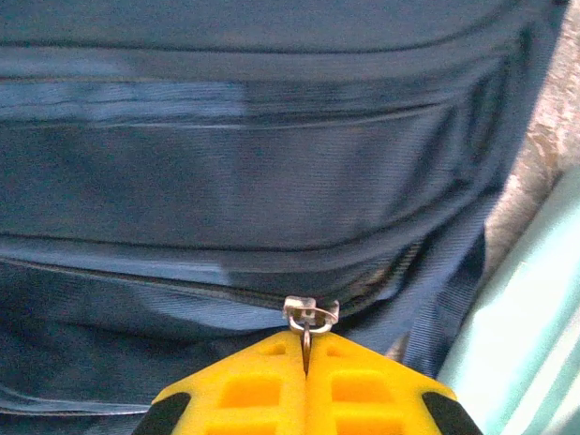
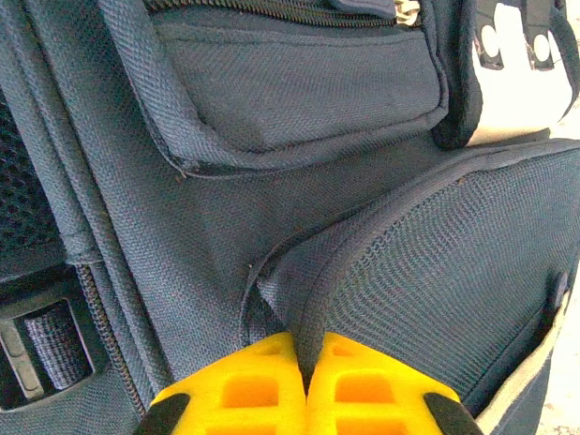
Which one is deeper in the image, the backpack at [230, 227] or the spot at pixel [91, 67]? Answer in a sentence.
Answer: Between the spot at pixel [91, 67] and the backpack at [230, 227], the greater distance from the camera belongs to the backpack at [230, 227].
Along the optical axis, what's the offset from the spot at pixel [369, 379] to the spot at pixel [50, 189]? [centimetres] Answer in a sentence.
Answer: From the viewpoint, the spot at pixel [50, 189] is farther than the spot at pixel [369, 379] by approximately 2.5 cm.
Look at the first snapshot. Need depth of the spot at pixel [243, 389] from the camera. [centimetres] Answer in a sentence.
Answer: Relative to the camera, the spot at pixel [243, 389] sits at a depth of 7.2 cm.
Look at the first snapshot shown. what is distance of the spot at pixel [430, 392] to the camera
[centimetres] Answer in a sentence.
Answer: From the lens, the spot at pixel [430, 392] is about 6.3 cm away.
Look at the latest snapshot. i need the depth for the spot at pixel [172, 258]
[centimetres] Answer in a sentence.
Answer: The spot at pixel [172, 258] lies at roughly 10.1 cm from the camera.
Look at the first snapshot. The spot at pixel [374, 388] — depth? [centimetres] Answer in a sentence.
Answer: The distance between the lens and the spot at pixel [374, 388] is 7.1 cm.
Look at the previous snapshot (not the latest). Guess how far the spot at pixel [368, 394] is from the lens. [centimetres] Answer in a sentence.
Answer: The camera is separated from the spot at pixel [368, 394] by 7.2 cm.
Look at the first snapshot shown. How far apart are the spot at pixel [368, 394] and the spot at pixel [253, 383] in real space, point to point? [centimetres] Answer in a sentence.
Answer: A string stretched from the spot at pixel [368, 394] to the spot at pixel [253, 383] would measure 2.3 cm.
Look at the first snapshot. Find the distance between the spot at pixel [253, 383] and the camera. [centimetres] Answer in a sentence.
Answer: The image puts the spot at pixel [253, 383] at a depth of 7.2 cm.
